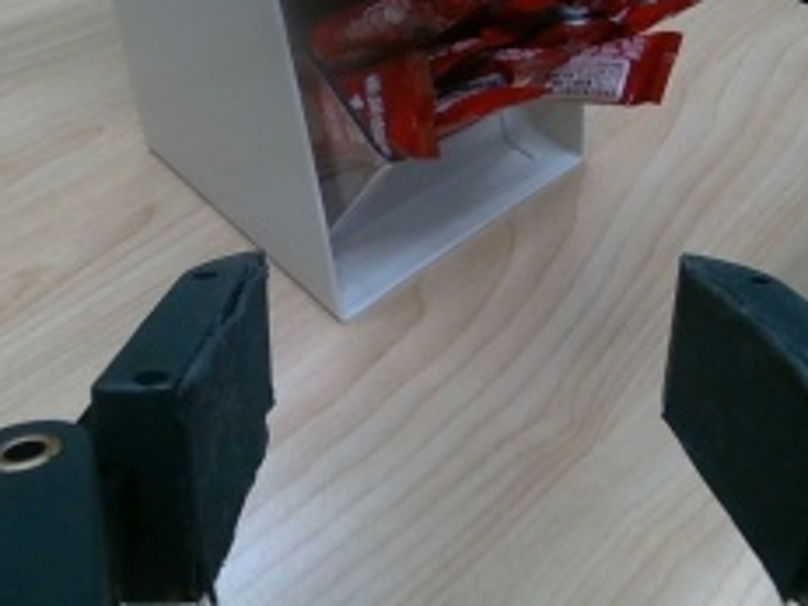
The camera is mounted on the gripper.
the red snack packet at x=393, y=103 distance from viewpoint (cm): 19.4
